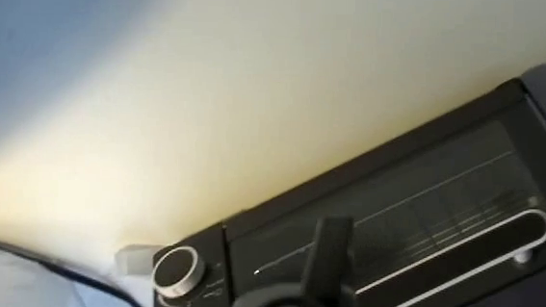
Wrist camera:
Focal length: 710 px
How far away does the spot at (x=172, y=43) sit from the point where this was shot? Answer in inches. 22.1 in
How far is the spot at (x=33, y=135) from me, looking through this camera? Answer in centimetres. 60.2 cm
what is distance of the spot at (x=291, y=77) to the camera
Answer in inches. 23.0 in
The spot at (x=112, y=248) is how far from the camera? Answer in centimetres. 67.6 cm
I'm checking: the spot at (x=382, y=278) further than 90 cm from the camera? no
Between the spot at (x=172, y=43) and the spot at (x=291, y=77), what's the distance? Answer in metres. 0.094 m
